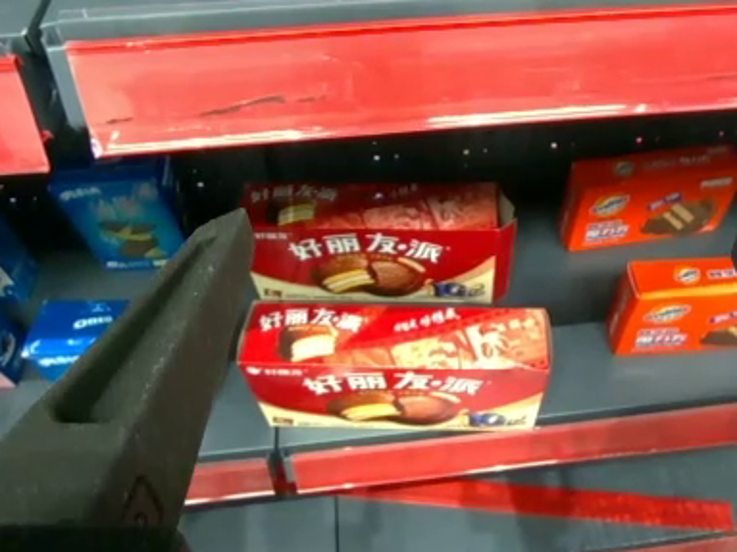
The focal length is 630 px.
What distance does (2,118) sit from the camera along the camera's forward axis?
0.244 metres

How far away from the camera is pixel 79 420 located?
7.9cm

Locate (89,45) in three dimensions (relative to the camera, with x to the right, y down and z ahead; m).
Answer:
(-0.097, -0.082, 0.232)

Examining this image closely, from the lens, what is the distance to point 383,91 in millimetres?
250

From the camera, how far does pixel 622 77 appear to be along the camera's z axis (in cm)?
24.7

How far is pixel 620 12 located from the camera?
9.01 inches

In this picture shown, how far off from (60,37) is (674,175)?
0.476 metres

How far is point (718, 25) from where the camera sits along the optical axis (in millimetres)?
230

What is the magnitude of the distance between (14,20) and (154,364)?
0.211m

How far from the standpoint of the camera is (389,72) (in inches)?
9.63

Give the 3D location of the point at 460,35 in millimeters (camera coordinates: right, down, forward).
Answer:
(36, -93, 237)

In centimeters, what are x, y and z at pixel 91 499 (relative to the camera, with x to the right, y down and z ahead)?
(-2.7, 2.2, 6.8)

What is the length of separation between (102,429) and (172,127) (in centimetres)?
19.6

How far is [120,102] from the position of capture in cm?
24.5

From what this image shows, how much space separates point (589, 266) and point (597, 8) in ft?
1.244

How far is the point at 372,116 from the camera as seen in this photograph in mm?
257

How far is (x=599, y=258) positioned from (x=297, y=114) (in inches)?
16.21
